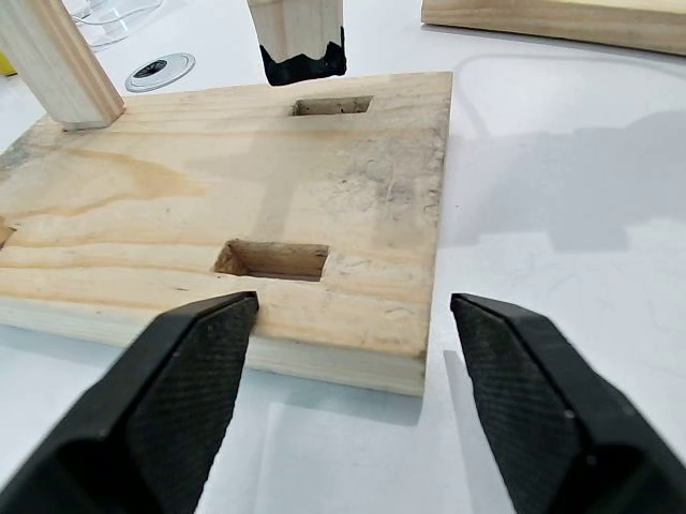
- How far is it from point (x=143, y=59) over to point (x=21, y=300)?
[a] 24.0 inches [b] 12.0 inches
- b
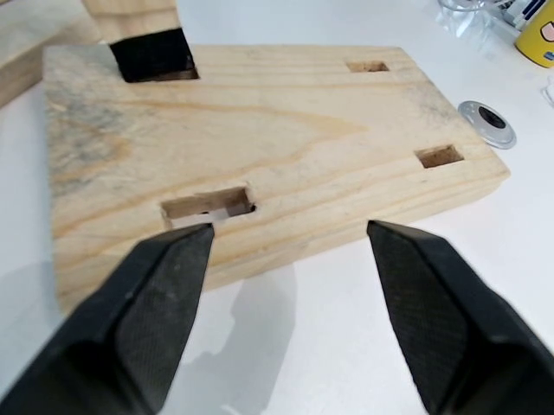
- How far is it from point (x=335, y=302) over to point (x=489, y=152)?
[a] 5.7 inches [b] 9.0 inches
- a
